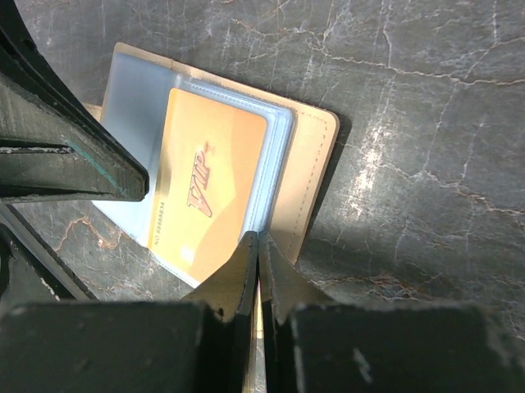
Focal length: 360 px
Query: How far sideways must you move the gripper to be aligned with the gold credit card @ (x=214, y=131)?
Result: left 20 millimeters
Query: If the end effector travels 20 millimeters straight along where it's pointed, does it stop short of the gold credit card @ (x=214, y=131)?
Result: yes
